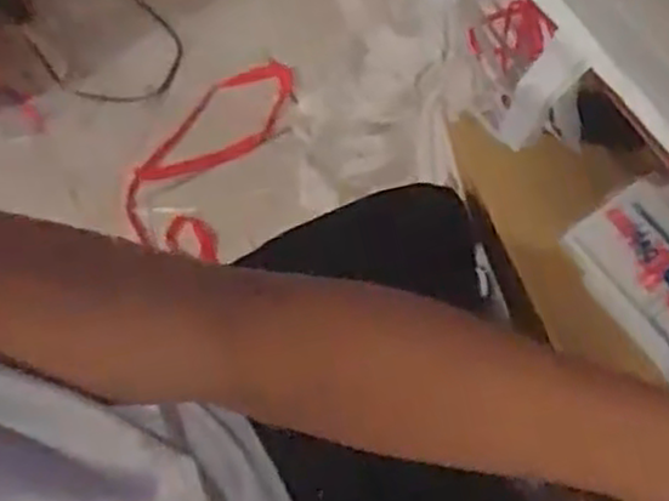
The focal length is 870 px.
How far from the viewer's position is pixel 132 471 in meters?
0.343

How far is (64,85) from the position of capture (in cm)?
164.5

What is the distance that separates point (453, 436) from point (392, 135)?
0.954 m

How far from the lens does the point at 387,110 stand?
1.344m

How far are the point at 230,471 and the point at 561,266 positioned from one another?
431mm

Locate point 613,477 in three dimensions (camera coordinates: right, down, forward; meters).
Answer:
(0.132, 0.107, 0.392)

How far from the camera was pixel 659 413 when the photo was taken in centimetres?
37.9

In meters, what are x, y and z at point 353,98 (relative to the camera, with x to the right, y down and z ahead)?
(0.039, -0.244, 1.418)

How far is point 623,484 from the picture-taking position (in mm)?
390

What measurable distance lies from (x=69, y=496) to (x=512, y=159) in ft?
2.115

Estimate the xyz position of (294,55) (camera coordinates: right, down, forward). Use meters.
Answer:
(-0.060, -0.344, 1.571)

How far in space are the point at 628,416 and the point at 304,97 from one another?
1240 millimetres

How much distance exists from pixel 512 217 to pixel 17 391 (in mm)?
631

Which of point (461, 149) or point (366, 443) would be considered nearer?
point (366, 443)

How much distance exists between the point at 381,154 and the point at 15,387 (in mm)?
1053

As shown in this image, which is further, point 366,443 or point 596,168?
point 596,168

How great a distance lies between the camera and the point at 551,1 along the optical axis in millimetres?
566

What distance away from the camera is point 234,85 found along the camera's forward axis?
159.3 centimetres

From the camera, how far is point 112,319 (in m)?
0.373

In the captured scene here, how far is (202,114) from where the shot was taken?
1568mm
